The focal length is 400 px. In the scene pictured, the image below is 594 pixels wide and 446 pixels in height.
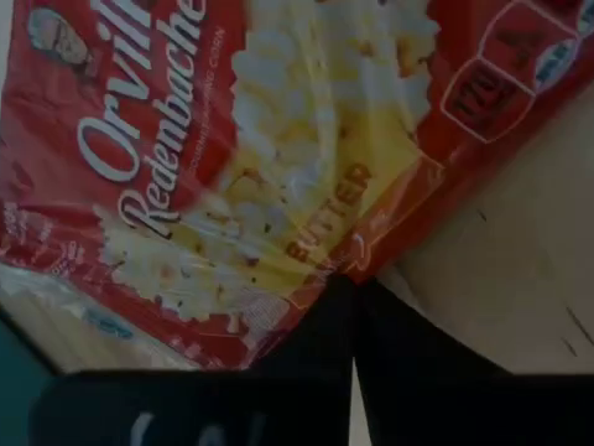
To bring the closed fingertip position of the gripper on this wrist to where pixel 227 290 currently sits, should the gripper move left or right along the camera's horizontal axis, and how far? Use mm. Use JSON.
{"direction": "left", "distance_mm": 38}

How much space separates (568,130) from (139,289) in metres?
0.128

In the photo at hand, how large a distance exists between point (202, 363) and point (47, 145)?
0.084 metres

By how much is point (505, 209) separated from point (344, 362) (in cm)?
5.1

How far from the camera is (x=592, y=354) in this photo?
88mm

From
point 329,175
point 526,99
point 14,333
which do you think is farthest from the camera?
point 14,333

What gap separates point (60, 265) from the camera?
0.472 feet

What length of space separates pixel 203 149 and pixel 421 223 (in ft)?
0.189

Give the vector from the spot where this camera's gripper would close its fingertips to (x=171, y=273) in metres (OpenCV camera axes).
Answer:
(-0.056, -0.004, 0.019)

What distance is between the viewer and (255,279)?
116mm

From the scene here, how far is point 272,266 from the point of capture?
0.111 metres

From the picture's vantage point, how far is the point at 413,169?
86 mm

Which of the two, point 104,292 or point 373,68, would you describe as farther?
point 104,292

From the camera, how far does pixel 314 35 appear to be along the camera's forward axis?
8.4cm

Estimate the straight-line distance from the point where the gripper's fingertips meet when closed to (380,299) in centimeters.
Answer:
2.2

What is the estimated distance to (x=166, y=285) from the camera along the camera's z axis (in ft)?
0.428

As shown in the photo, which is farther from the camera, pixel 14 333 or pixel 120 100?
pixel 14 333

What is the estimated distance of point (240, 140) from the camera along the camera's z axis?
0.327ft

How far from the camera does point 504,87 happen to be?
0.242 feet

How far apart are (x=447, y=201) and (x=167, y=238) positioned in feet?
0.267

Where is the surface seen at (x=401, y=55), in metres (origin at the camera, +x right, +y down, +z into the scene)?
(0.021, -0.033, 0.078)

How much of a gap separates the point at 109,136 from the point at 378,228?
79mm

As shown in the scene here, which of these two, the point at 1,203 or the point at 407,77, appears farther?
the point at 1,203

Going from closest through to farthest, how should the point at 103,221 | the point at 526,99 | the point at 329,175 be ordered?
1. the point at 526,99
2. the point at 329,175
3. the point at 103,221

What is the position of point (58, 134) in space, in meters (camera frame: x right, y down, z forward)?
(-0.071, -0.026, 0.123)

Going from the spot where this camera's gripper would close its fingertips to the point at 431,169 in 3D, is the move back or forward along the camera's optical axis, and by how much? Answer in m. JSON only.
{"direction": "back", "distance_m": 0.024}

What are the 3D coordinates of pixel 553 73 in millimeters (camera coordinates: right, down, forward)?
(47, -27, 70)
